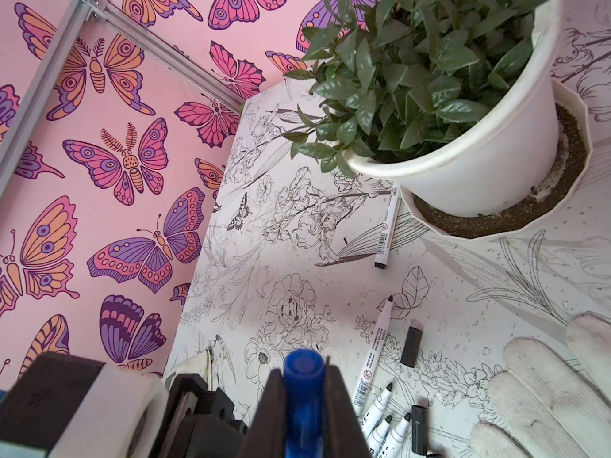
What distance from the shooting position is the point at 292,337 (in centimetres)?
42.9

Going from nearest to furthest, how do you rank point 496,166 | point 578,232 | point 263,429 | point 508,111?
point 263,429 < point 508,111 < point 496,166 < point 578,232

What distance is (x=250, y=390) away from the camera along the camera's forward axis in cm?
46.0

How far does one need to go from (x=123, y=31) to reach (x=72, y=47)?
4.16 inches

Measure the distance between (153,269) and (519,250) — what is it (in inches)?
28.41

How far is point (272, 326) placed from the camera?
0.47m

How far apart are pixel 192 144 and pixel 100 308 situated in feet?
1.36

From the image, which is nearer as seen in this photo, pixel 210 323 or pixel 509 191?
pixel 509 191

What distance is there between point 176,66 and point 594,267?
2.694ft

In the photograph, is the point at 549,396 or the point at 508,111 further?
the point at 549,396

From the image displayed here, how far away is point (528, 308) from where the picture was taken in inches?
9.89

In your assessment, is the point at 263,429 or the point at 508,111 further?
the point at 508,111

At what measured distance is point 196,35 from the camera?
639 mm

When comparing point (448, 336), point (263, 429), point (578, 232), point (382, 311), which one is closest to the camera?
point (263, 429)

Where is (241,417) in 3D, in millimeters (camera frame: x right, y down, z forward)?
(-96, 262, 456)

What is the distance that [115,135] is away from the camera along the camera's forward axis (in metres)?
0.65

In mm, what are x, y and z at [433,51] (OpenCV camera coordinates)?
(74, -96, 169)

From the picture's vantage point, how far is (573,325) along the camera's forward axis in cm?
22.2

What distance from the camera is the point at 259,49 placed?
0.62 metres

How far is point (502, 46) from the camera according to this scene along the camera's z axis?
0.18 metres

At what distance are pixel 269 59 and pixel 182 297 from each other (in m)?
0.58

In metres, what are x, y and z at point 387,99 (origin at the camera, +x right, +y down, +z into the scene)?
(0.058, -0.086, 0.208)

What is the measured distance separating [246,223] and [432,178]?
0.44m
